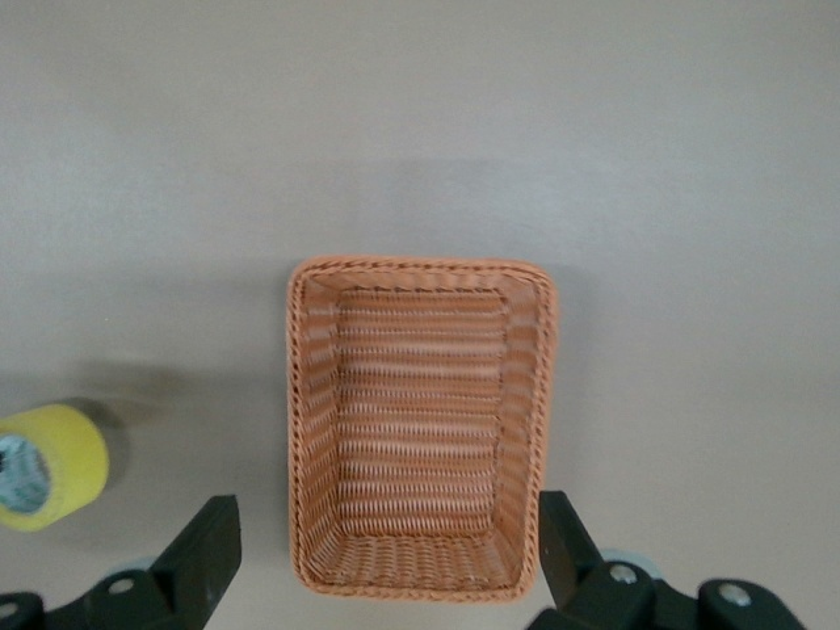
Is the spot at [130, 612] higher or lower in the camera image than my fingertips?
Lower.
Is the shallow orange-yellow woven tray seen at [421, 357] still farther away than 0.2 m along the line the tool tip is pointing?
Yes.
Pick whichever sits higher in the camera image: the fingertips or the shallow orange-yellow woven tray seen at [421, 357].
The shallow orange-yellow woven tray seen at [421, 357].
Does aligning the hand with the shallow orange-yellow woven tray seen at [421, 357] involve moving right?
Yes.
